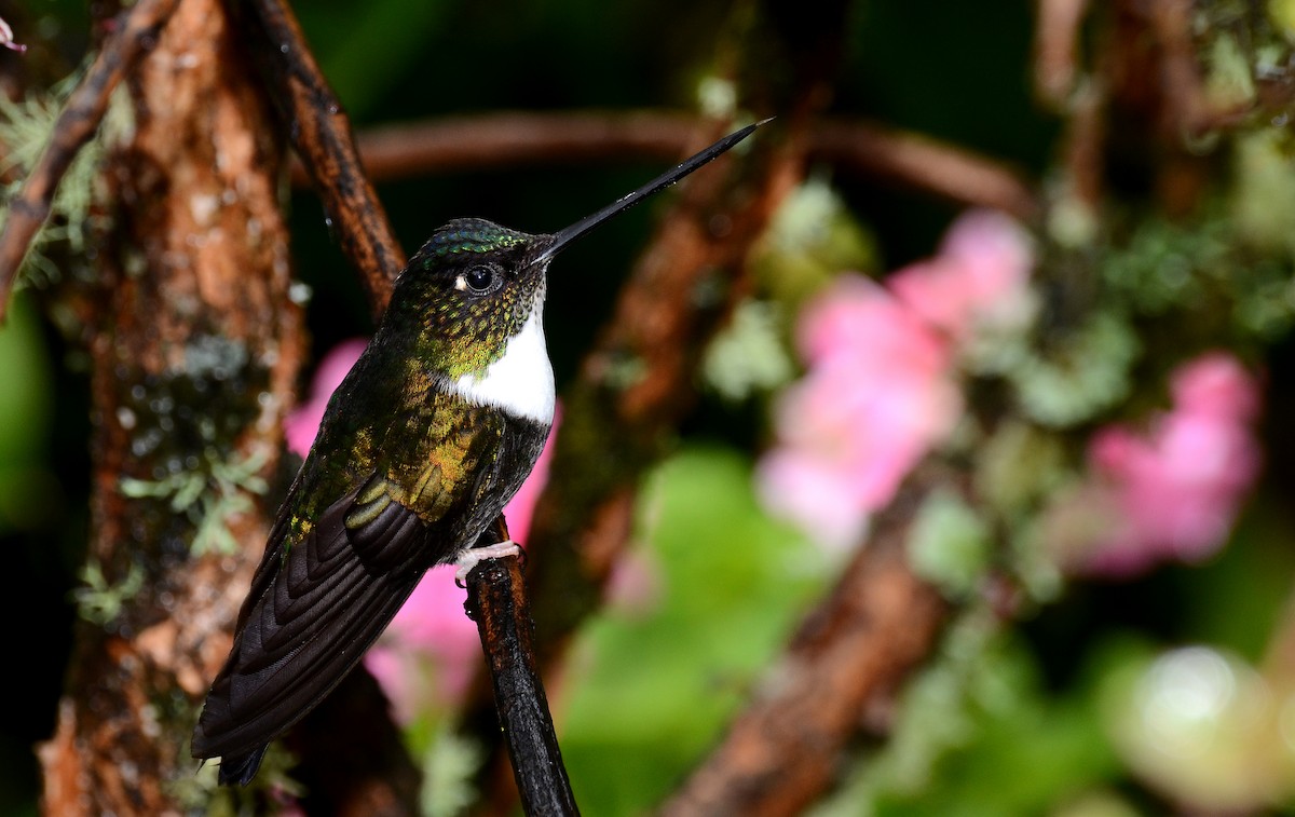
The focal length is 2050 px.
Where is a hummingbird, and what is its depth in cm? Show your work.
Position in the image: (400, 472)
Opposite edges: (219, 777), (752, 124)
Apparent span = √((752 - 219)² + (777 - 124)²) = 843 px
True span ≈ 11.7 cm
Distance = focal length × true span / apparent span = 2050 × 11.7 / 843 = 28.5 cm
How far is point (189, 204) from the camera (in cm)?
33.0
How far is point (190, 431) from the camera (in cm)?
33.6
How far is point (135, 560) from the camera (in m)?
0.338
